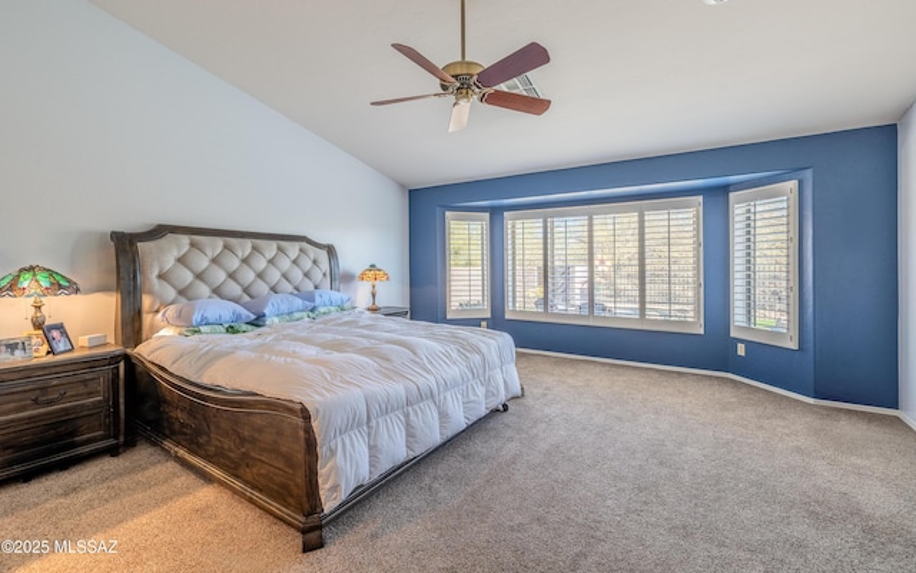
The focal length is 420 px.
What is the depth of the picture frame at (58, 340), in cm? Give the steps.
Endpoints: (52, 322), (63, 353)
Real size ≈ 21.7 cm
Size in the image = √((63 - 52)² + (353 - 322)²) = 33 px
Depth = focal length × real size / size in the image = 420 × 21.7 / 33 = 276.2 cm
